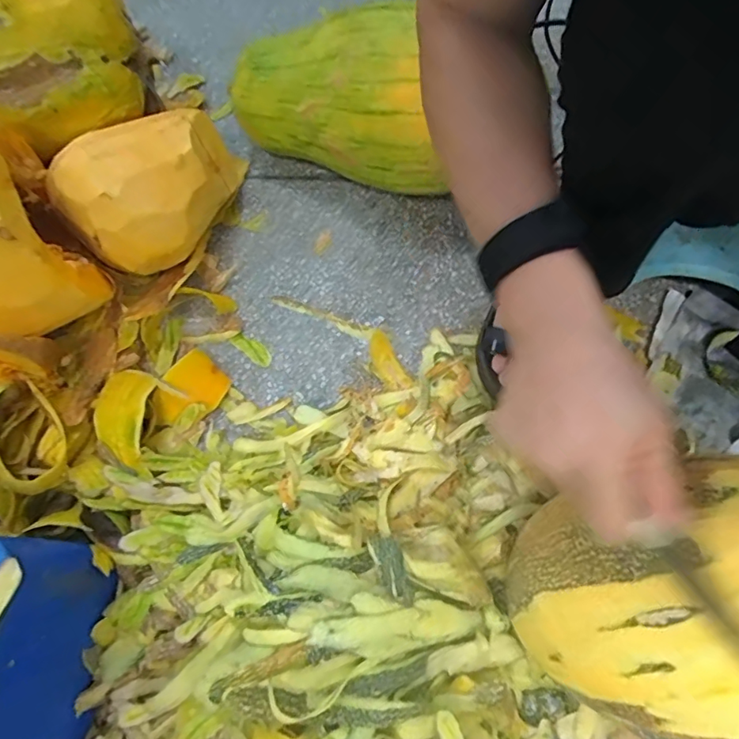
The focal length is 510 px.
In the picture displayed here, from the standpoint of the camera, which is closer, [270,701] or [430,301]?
[270,701]

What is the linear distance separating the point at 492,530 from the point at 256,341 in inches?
11.66

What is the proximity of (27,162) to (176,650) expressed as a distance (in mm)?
436

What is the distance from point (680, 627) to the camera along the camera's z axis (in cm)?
25.8

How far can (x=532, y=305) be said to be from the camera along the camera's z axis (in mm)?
277

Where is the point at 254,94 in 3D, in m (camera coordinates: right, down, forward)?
(-0.119, -0.285, 0.529)

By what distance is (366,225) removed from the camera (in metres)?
0.588

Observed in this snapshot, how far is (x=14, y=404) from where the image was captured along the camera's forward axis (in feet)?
1.558

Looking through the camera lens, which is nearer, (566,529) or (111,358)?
(566,529)

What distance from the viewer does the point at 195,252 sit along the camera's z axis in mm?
541

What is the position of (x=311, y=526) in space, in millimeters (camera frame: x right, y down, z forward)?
(-43, 117, 381)

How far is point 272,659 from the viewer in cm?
36.0

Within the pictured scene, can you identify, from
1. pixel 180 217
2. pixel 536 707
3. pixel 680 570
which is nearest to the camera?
pixel 680 570

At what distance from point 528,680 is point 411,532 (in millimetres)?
152

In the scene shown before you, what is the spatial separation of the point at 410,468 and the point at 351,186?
0.350 meters

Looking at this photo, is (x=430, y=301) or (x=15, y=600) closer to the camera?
(x=15, y=600)

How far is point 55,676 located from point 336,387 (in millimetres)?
317

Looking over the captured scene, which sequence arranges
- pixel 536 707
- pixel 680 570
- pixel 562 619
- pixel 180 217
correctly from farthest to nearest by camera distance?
1. pixel 180 217
2. pixel 536 707
3. pixel 562 619
4. pixel 680 570

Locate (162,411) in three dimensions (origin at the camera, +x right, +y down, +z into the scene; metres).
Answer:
(-0.197, 0.040, 0.487)

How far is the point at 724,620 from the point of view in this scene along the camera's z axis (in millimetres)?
246

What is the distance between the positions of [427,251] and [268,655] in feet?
1.372

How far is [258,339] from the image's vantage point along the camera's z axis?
53.7cm

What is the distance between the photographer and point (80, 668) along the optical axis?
390mm
